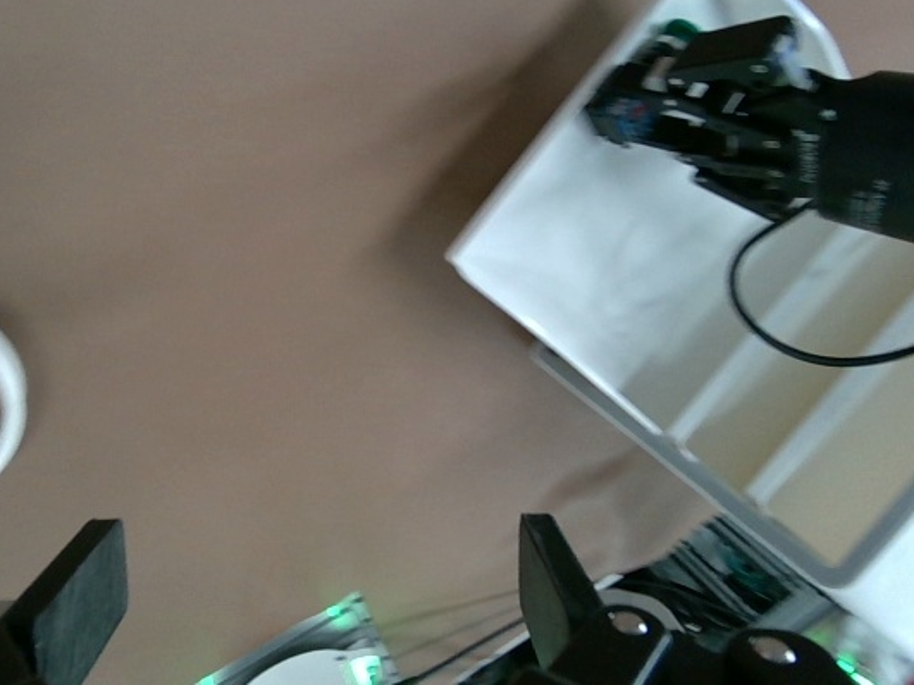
left/right distance from the fingertips to the drawer seen at [589, 291]
Use centimetres. Say it as you would aloud.
Seventeen centimetres right
remaining fingertip advance to the button seen at [680, 30], in centimetres? Say it as you would aloud.
Twenty-six centimetres
Is the drawer seen at [589, 291] beyond where the jaws end up after a 57 centimetres advance along their pointing direction?
No
From the camera's perspective on the wrist, up or down to point at the button seen at [680, 30]?
Up
